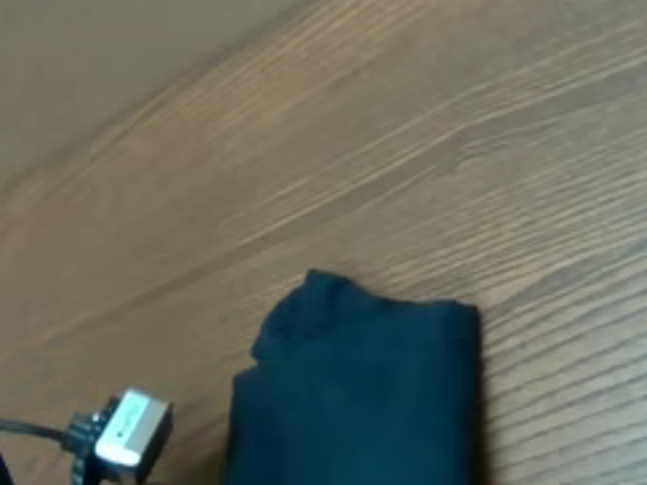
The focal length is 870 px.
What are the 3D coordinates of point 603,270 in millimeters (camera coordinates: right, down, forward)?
(137, 14, 411)

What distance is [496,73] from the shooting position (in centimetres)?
49.1

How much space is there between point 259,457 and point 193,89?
0.305m

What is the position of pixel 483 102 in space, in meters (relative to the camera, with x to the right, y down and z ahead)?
(0.092, -0.079, 0.490)

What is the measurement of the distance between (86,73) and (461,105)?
0.310m

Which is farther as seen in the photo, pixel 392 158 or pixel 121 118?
pixel 121 118

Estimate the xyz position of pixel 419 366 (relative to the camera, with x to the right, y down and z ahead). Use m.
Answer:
(0.050, 0.063, 0.435)

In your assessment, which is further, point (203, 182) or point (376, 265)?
point (203, 182)

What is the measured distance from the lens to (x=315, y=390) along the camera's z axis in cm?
46.7

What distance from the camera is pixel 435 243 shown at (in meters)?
0.481

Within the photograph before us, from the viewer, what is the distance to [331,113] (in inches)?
22.25

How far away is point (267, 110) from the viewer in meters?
0.606

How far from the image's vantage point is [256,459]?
47.8 centimetres

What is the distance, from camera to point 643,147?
419 millimetres

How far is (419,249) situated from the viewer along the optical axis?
1.596 feet

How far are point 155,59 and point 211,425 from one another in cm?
28.0

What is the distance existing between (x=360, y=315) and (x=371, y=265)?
1.52 inches

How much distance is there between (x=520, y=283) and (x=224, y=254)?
0.736ft

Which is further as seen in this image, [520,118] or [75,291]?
[75,291]

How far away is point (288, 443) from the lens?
18.31 inches

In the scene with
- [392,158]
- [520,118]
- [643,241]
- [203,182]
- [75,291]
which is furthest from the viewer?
[75,291]

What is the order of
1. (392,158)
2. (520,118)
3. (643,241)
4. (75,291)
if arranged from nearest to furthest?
(643,241)
(520,118)
(392,158)
(75,291)

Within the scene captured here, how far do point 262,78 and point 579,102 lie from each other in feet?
0.815
